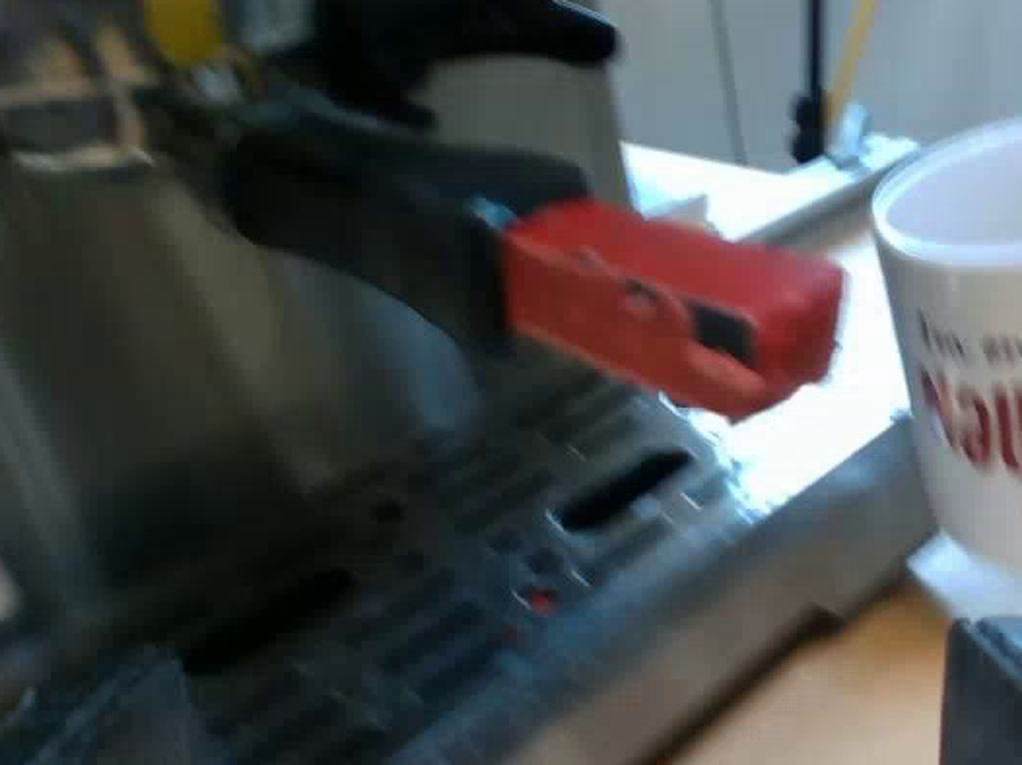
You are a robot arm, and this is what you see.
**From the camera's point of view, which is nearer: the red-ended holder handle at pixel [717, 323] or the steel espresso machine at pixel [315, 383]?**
The red-ended holder handle.

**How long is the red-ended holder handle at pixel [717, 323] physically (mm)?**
49 millimetres.

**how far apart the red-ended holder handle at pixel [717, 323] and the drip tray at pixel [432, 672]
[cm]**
18.4 centimetres.

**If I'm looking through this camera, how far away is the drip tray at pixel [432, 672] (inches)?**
12.1 inches.

